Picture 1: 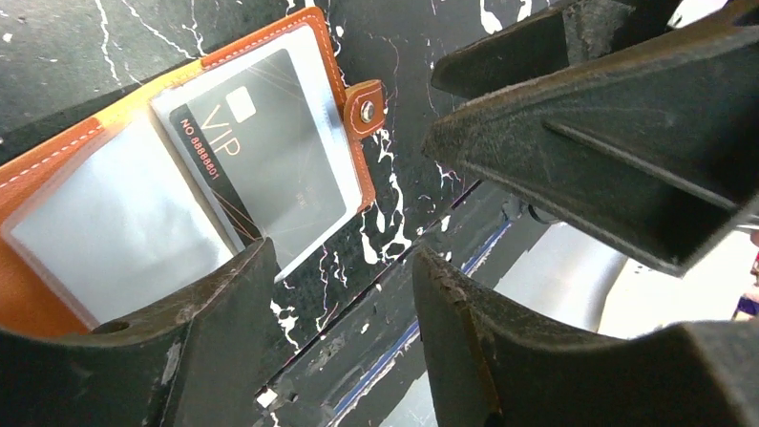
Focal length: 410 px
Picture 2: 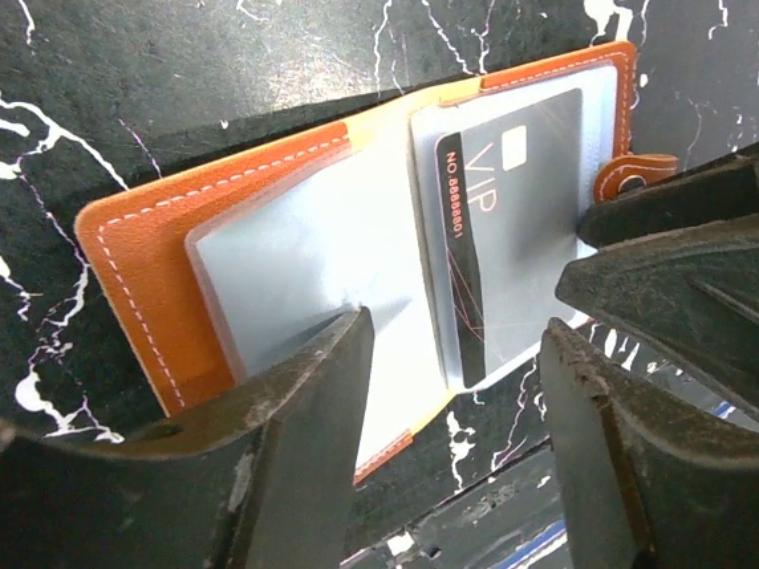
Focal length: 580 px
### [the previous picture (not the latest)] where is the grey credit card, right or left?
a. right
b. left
b

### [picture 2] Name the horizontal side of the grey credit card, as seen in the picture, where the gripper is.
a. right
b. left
b

